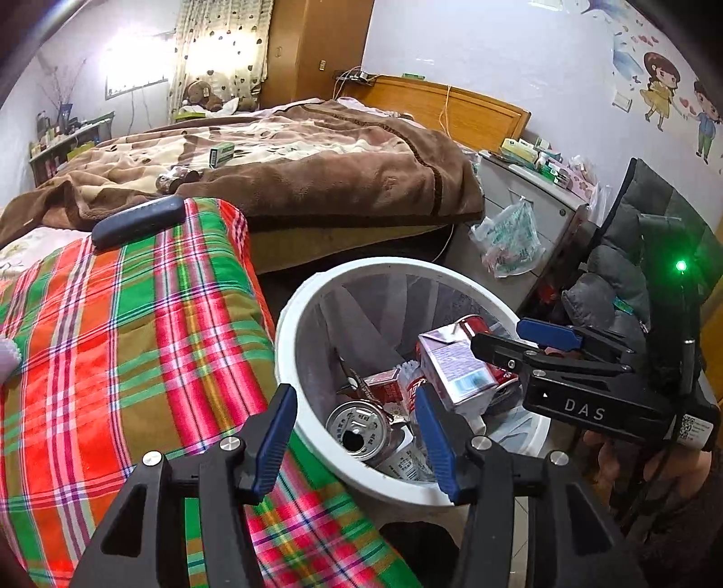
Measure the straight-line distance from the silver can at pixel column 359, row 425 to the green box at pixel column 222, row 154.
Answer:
78.7 centimeters
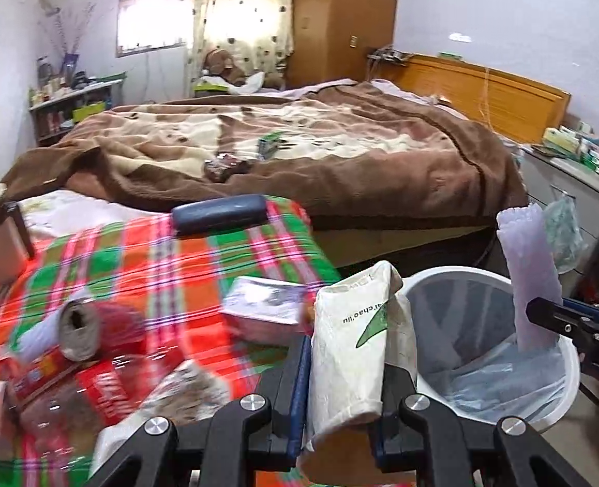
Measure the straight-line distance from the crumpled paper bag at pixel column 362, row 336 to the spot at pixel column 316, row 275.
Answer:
27.2 centimeters
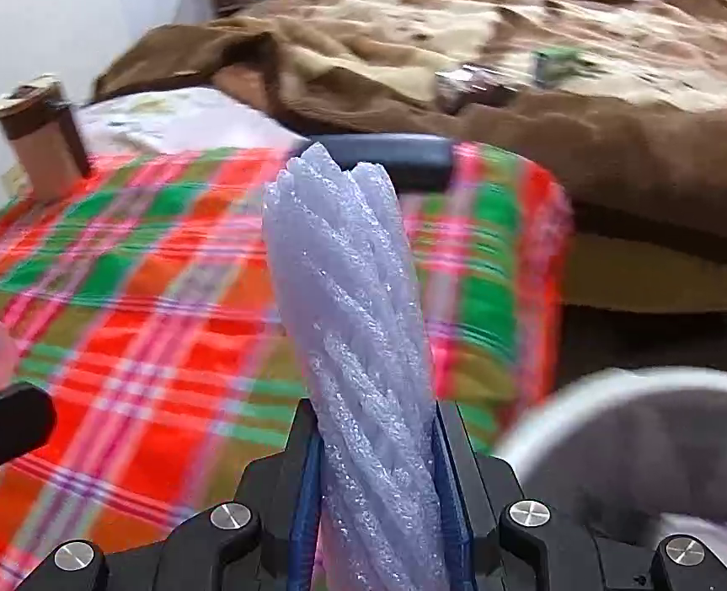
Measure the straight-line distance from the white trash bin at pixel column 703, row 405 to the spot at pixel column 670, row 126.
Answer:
46.4 centimeters
